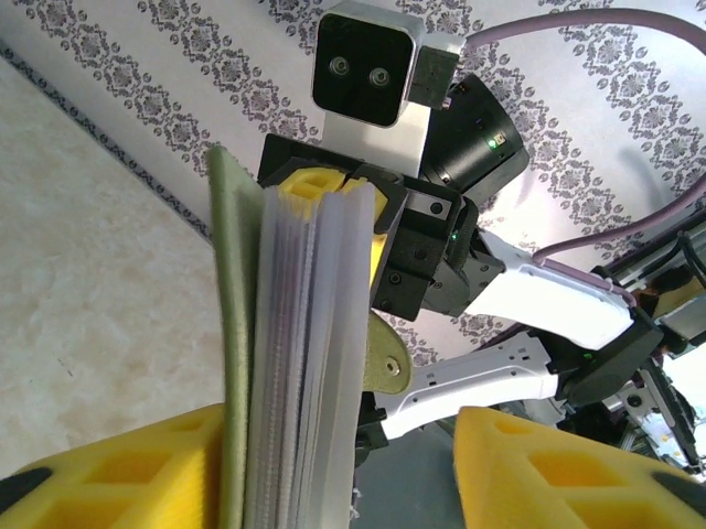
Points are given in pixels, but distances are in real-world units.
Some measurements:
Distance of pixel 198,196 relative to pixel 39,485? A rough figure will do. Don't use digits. Seventy-three centimetres
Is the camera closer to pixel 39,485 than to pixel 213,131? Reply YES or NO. YES
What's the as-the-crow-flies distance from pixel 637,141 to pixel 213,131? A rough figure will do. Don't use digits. Sixty-four centimetres
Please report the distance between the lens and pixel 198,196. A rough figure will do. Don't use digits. Seventy-five centimetres
